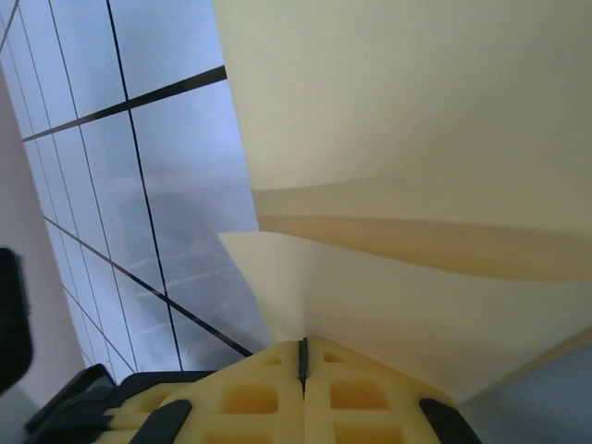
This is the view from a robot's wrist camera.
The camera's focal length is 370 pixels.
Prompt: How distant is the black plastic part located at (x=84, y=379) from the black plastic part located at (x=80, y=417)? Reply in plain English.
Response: Somewhere around 0.044 meters.

